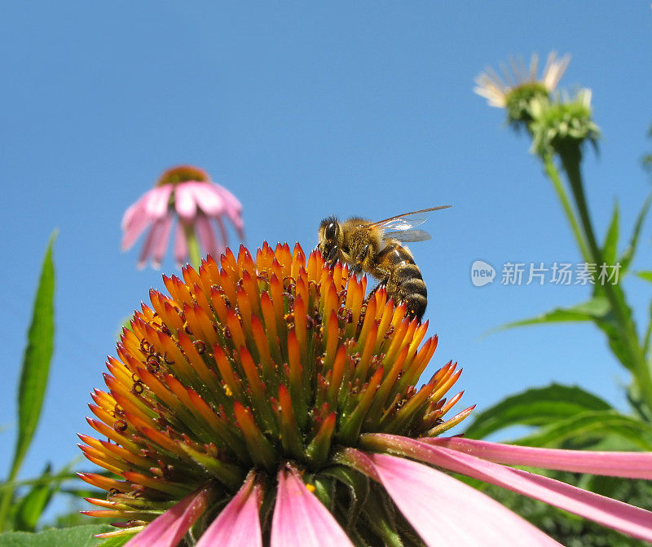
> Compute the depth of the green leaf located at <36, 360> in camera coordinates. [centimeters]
32.4 cm, roughly.
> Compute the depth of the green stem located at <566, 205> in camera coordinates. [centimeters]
46.7 cm, roughly.
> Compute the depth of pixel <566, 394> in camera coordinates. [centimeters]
38.7 cm, roughly.
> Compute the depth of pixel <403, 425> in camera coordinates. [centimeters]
23.2 cm, roughly.
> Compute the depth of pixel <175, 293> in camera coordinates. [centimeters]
25.0 cm, roughly.
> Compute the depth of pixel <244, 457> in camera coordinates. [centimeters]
22.0 cm, roughly.
